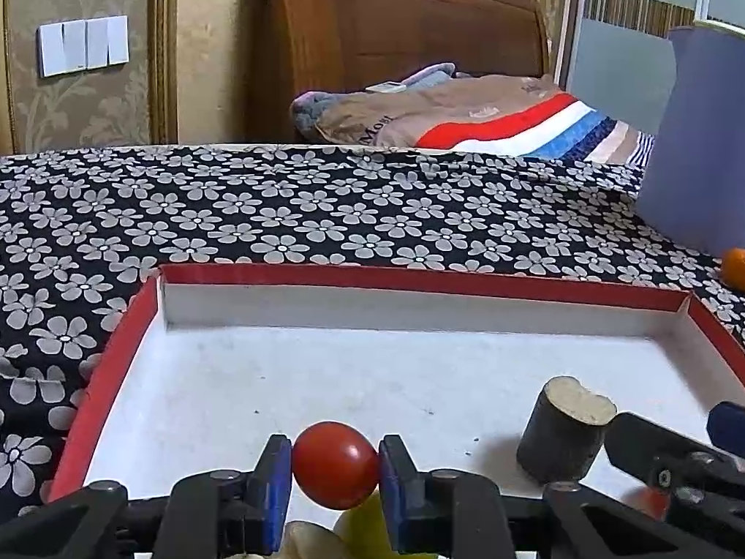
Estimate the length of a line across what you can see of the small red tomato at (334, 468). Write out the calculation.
Real span ≈ 2.3 cm
Edges: (334, 422), (334, 509)
Span in pixels = 509 - 422 = 87 px
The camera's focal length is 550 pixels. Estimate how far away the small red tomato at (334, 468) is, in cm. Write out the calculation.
Depth = focal length · real span / span in pixels = 550 · 2.3 / 87 = 14.5 cm
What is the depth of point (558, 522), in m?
0.082
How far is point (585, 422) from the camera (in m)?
0.196
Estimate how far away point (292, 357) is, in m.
0.267
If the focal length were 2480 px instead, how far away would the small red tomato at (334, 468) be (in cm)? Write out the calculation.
Depth = focal length · real span / span in pixels = 2480 · 2.3 / 87 = 65.6 cm
